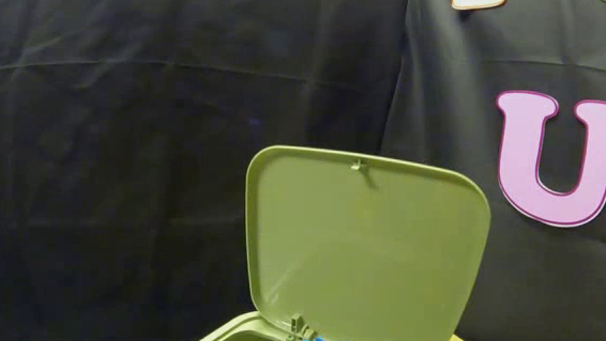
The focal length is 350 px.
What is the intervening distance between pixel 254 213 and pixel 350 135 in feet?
2.71

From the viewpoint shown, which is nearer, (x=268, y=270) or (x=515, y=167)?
(x=268, y=270)

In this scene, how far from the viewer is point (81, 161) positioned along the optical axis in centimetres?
78.2

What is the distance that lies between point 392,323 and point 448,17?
1.02m

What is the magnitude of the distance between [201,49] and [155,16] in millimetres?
178

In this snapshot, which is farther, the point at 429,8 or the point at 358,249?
the point at 429,8

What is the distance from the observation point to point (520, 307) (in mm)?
593

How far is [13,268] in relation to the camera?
0.68 m

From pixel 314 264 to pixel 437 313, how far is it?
0.332ft

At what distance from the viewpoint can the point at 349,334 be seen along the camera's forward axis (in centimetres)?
24.9

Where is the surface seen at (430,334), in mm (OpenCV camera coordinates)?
(96, 131, 219)

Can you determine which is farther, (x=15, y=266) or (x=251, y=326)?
(x=15, y=266)

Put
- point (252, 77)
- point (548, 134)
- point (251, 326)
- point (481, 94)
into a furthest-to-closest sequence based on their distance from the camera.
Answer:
point (252, 77) → point (481, 94) → point (548, 134) → point (251, 326)

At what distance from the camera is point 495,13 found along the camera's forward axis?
29.24 inches

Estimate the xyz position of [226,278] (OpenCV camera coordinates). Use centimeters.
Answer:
(-22.9, 35.8, 98.5)

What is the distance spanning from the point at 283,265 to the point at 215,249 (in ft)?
2.46

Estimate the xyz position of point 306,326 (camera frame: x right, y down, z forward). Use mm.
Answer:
(4, 145, 265)

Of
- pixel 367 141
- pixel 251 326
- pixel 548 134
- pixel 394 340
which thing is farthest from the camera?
pixel 367 141

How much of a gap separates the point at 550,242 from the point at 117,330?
1.16 metres

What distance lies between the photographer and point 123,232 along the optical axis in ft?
2.75

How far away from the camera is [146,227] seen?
2.839 feet

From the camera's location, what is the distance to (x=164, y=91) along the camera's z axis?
0.86m

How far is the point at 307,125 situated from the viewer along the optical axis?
3.255ft
